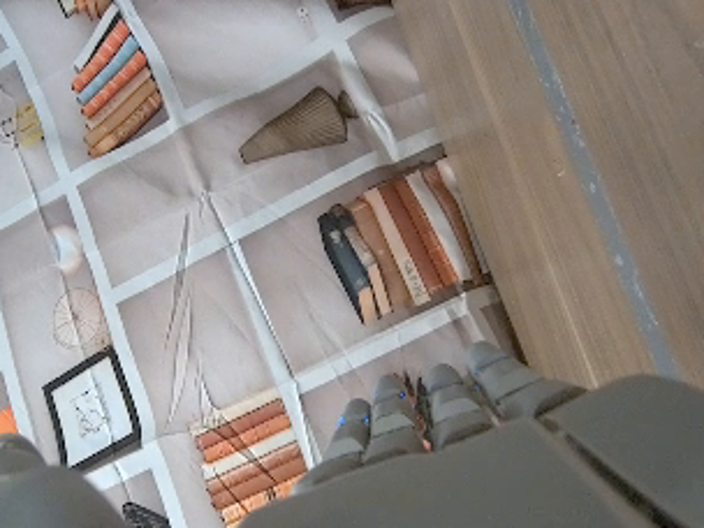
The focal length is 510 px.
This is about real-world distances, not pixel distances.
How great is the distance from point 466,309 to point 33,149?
1.796ft

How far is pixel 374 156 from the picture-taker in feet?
1.87

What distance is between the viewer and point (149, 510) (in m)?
0.49

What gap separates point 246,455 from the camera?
49.4 cm

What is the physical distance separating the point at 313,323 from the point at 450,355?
5.44 inches

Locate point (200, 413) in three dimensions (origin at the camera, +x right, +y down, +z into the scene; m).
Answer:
(-0.159, 0.143, 0.511)

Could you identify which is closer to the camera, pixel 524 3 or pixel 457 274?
pixel 524 3

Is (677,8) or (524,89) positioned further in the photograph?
(524,89)

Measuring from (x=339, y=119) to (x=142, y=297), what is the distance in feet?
0.93

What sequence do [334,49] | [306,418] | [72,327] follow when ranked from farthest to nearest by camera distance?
[334,49]
[72,327]
[306,418]

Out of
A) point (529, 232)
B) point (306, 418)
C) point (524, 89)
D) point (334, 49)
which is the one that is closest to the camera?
point (524, 89)

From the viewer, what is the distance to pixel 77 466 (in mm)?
512

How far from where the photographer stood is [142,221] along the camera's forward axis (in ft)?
1.90

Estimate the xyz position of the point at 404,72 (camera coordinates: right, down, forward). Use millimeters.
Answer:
(54, -189, 598)

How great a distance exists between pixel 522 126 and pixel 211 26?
0.43m

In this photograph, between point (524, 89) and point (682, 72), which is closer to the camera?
point (682, 72)

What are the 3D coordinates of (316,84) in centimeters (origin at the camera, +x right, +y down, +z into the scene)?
(-4.4, -18.4, 61.0)

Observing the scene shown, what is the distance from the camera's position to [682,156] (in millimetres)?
213

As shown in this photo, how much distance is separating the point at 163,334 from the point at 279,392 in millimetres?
144

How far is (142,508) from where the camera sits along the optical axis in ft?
1.61

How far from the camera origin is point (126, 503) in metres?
0.49

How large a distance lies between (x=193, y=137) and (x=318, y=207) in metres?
0.17

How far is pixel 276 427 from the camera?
49.7 centimetres
